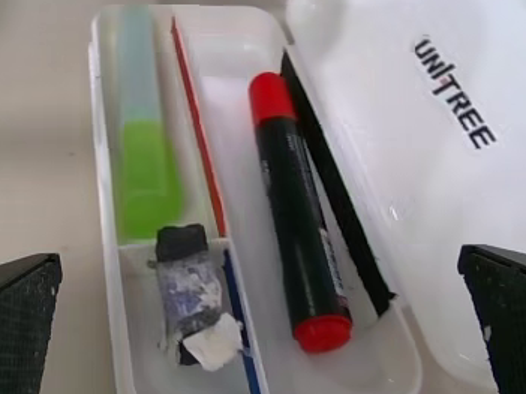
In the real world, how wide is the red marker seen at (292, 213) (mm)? 16 mm, roughly.
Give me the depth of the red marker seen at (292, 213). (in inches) I'd estimate 7.7 in.
